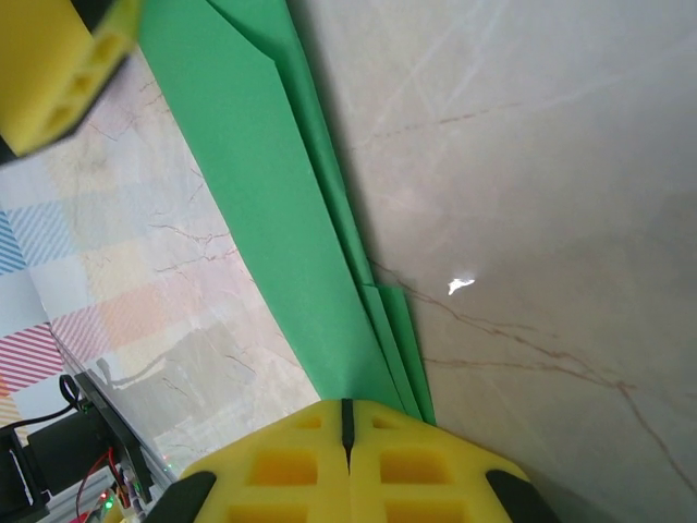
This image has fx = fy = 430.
- Find the distance between the paper plane near (x=251, y=163) and the camera. Give it in cm. Roughly is fine.
- about 9 cm
- distance camera pixel (x=89, y=308)
Give it in cm. Roughly is fine.
- about 31 cm
- Which is nearer to the camera, would you say: pixel (x=353, y=308) or pixel (x=106, y=178)?
- pixel (x=353, y=308)
- does pixel (x=124, y=206) sit further than 8.1 cm away from the lens
Return a boolean.
- true
- I'm wondering how far pixel (x=89, y=308) is from the paper plane near (x=251, y=163). Give it in cm. Roughly is fine.
- about 29 cm
- Distance, pixel (x=106, y=178) to pixel (x=115, y=183)? Give it in cm. Roughly is fine.
- about 1 cm
